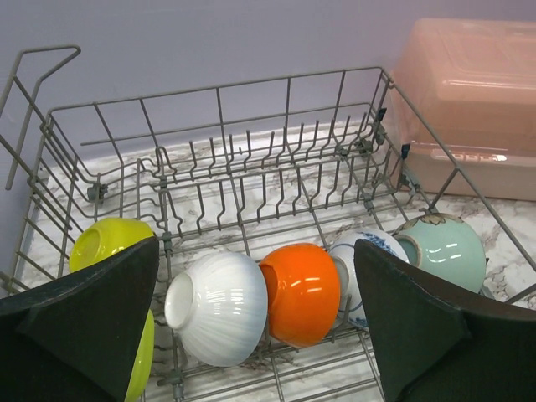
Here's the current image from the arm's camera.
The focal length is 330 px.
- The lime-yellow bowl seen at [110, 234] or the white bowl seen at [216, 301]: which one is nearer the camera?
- the white bowl
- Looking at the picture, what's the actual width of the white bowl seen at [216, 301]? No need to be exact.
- 10 centimeters
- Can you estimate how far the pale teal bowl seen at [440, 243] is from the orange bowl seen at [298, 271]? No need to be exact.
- 16 centimeters
